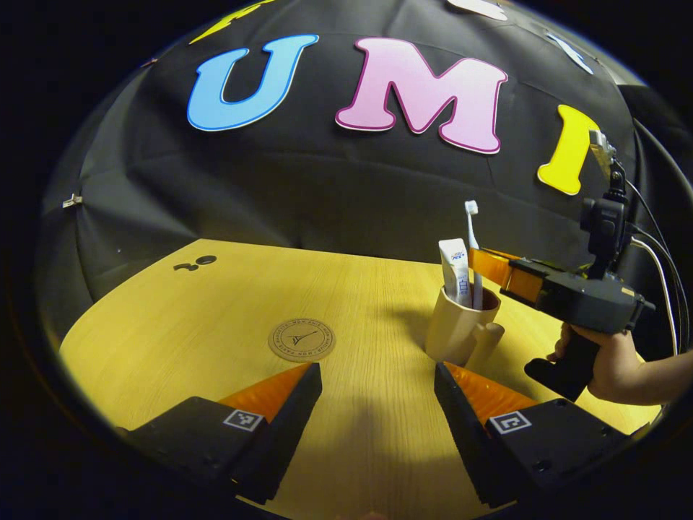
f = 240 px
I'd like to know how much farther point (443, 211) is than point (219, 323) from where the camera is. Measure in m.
About 0.20m further away.
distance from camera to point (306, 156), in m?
0.46m from the camera.
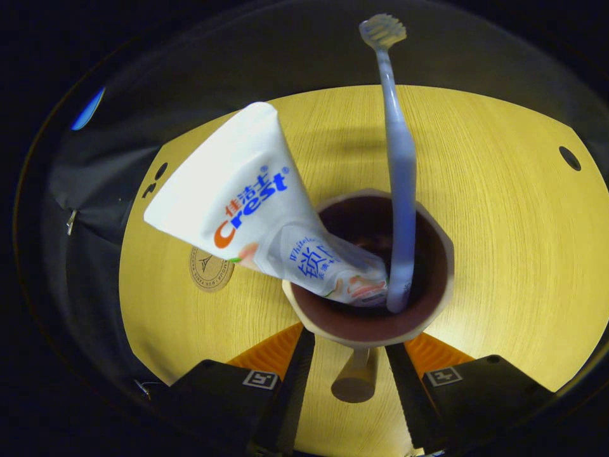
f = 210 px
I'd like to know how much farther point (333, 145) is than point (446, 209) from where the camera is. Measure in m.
About 0.07m further away.
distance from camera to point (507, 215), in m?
0.13m from the camera.
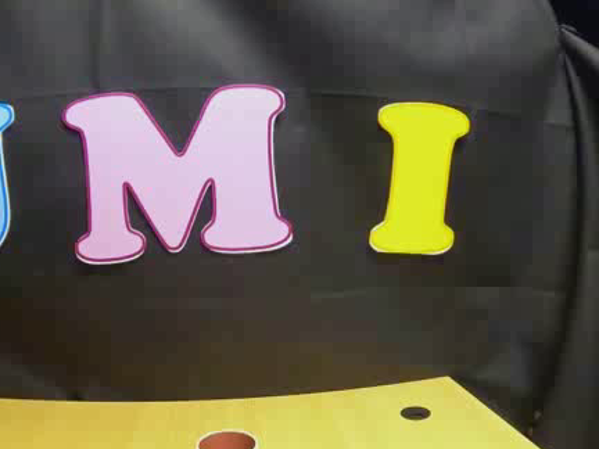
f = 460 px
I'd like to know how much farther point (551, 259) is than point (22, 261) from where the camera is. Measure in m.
About 0.21m further away.
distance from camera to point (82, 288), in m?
0.68m from the camera.
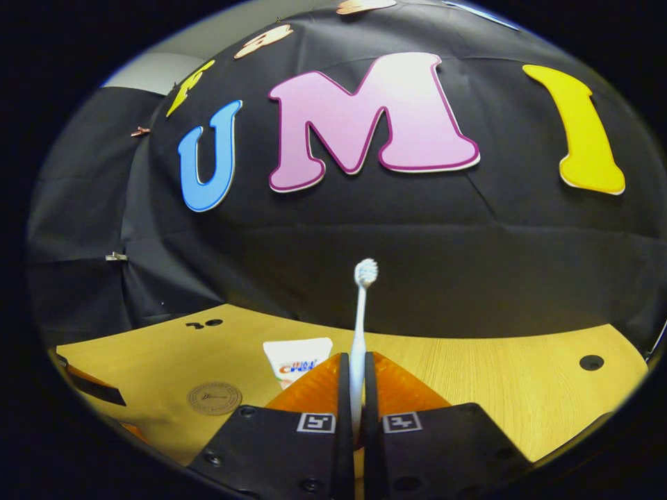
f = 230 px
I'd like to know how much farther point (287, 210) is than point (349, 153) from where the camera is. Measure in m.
About 0.09m further away.
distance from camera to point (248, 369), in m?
0.31m from the camera.
